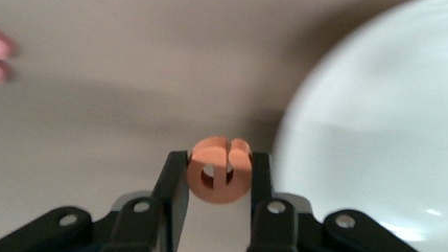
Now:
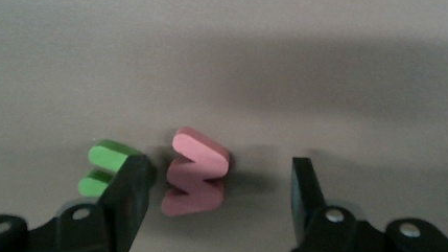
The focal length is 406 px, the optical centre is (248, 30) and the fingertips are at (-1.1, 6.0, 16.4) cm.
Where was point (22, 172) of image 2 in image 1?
out of view
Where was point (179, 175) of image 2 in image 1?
out of view
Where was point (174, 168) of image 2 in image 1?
out of view
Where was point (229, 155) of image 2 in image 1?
[13, 44]
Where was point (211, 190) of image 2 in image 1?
out of view
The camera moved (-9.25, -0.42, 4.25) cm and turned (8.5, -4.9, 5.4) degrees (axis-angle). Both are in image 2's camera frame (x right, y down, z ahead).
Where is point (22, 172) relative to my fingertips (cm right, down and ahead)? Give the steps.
Same point in image 1: out of view, so can't triangulate
Depth by eye: about 17.2 cm
Right of the camera: about -9.7 cm
Down from the camera: about 6.1 cm
Offset = (right, down, depth) - fingertips = (-9.7, 6.1, 17.2) - (-1.1, 6.0, 16.4) = (-8.6, 0.1, 0.8) cm
Is that point where the fingertips would close? no
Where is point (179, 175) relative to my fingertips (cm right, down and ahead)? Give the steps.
Same point in image 1: out of view, so can't triangulate
Depth by eye: about 16.4 cm
Right of the camera = (x - centre x) * depth / focal length = (179 - 248) * 16.4 / 406 = -2.8 cm
Down from the camera = (y - centre y) * depth / focal length = (175 - 30) * 16.4 / 406 = 5.9 cm
Offset = (right, down, depth) - fingertips = (-2.8, 5.9, 16.4) - (-1.1, 6.0, 16.4) = (-1.7, -0.1, 0.0) cm
Is that point where the fingertips would close? yes
